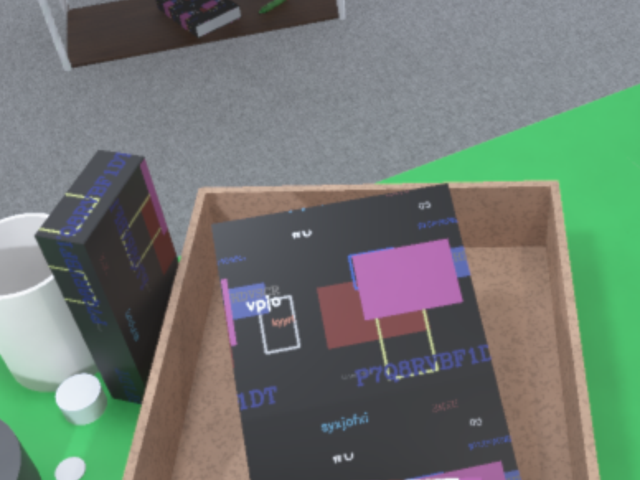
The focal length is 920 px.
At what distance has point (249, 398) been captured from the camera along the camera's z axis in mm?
610

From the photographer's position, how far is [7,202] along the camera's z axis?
1970 millimetres

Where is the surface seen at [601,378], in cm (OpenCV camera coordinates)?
(21.6, 10.7, 69.7)

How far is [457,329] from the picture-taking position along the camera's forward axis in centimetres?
62.1

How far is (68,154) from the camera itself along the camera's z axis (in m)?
2.059

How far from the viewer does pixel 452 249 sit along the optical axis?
64.0 centimetres

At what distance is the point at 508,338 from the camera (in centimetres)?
72.9

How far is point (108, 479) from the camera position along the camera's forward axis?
69.0 cm

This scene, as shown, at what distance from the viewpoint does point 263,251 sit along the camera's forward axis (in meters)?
0.643

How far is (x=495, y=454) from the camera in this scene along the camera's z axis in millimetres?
593
